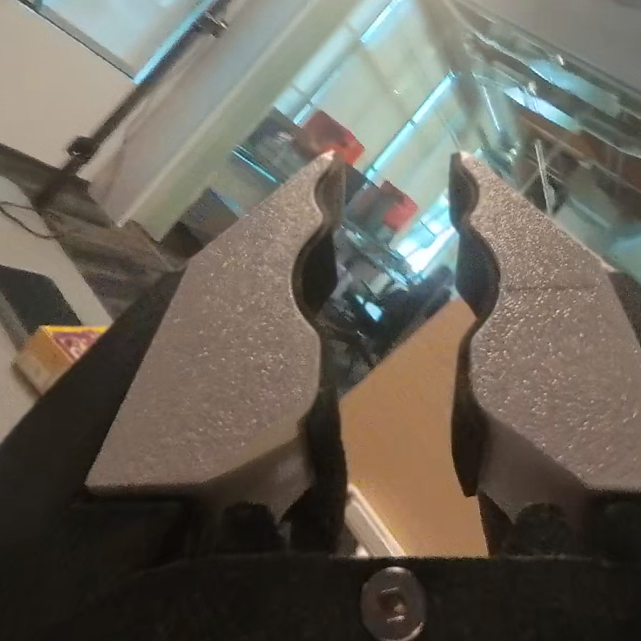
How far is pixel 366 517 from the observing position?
18.11 inches

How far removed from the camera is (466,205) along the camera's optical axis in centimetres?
11.1

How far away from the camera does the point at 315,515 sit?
1.520 ft

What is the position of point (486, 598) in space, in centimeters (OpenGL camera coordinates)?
(1.5, -2.4, -5.5)

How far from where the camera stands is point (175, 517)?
69mm

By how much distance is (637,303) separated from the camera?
3.28 inches

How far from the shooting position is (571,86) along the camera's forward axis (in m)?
3.54

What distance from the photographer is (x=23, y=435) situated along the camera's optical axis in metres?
0.08

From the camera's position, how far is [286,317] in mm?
89

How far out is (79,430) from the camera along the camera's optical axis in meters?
0.08
